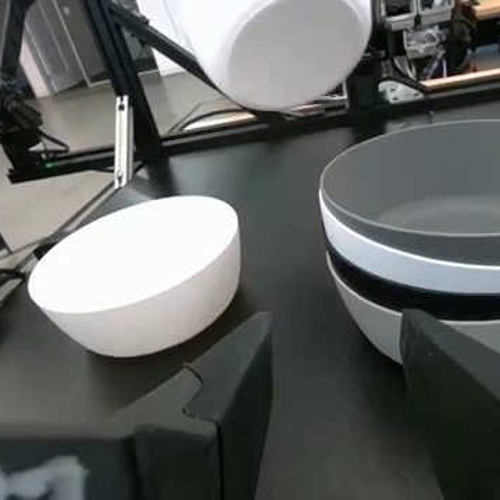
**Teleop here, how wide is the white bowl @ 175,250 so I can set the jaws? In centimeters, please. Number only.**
13.1

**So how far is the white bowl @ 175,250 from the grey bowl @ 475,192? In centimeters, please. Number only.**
25.1

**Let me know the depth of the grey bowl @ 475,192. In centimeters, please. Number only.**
30.5

